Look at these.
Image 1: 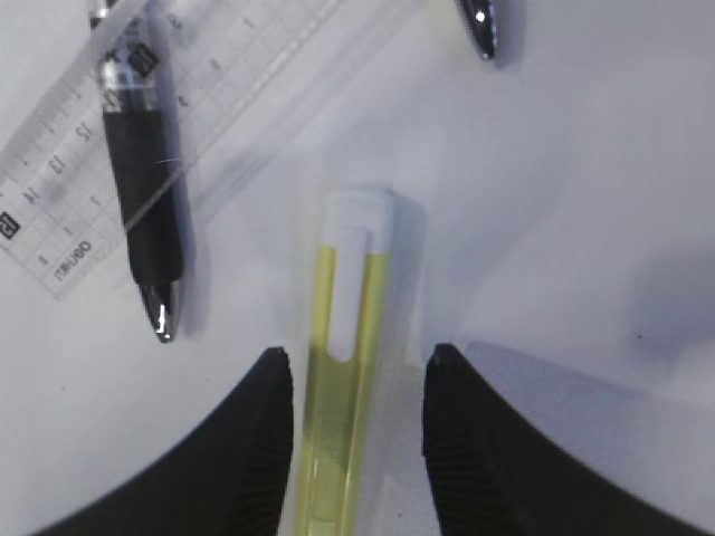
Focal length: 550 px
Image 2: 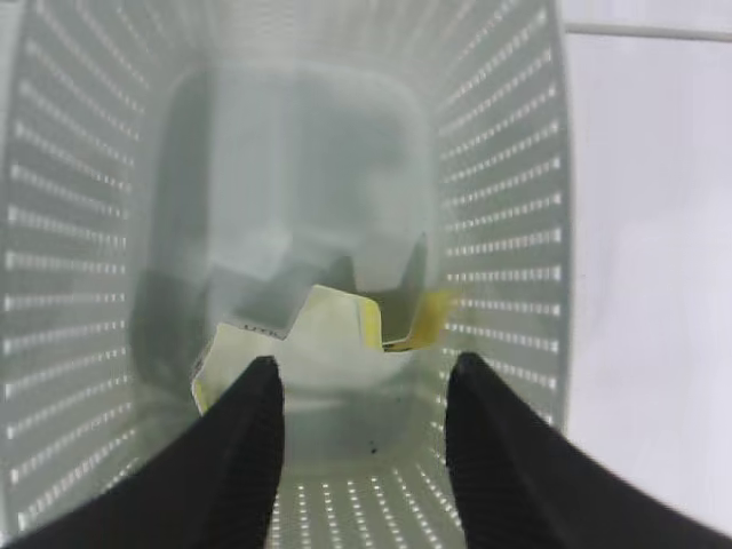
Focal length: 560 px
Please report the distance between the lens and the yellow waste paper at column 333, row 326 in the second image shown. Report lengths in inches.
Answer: 9.7
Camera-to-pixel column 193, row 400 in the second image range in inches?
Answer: 9.2
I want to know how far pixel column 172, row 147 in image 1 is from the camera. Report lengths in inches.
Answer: 4.7
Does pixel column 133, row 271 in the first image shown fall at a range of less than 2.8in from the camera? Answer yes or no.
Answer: No.
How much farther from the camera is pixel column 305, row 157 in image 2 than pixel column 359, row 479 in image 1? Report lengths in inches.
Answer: 4.5
